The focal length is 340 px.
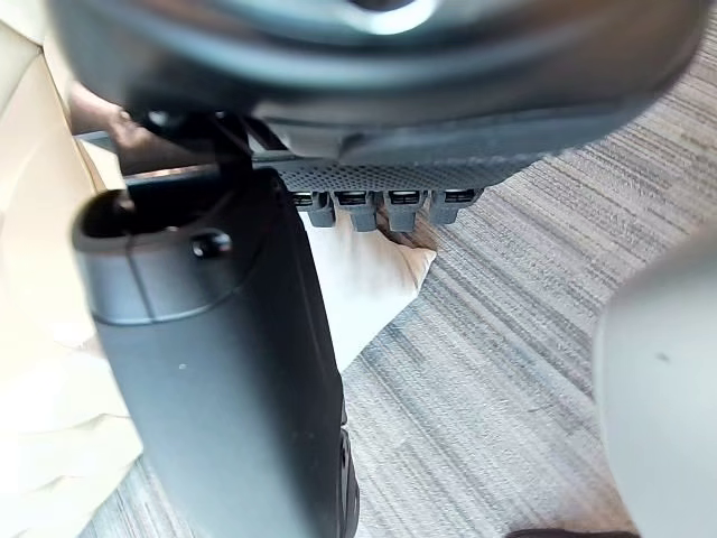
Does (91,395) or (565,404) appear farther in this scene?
(91,395)

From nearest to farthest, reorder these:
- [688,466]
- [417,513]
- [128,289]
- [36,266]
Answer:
[128,289] < [688,466] < [36,266] < [417,513]

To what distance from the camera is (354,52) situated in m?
0.040

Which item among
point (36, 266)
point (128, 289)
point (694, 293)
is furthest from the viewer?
point (36, 266)

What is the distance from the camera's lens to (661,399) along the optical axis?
0.096 m

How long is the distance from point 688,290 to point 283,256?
6.13 inches

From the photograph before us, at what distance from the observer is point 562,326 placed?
53.4 centimetres

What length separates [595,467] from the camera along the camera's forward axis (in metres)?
0.492

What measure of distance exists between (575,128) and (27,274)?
649 mm

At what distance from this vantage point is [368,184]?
7.9cm

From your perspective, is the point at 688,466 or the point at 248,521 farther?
the point at 688,466

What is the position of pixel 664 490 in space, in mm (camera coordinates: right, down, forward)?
(84, 61, 94)

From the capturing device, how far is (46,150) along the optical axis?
0.494m

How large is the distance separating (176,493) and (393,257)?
543 mm

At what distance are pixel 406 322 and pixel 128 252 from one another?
61.0 cm

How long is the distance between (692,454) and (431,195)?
4.04 inches

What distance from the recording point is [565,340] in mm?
530

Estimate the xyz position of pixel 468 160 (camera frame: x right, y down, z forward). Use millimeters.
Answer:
(19, -21, 63)

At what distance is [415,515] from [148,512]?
0.691 metres

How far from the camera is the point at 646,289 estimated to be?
14.5 centimetres

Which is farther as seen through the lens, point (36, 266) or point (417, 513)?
point (417, 513)

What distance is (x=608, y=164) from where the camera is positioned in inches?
21.24

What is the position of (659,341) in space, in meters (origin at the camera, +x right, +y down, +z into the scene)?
(0.087, 0.020, 0.101)
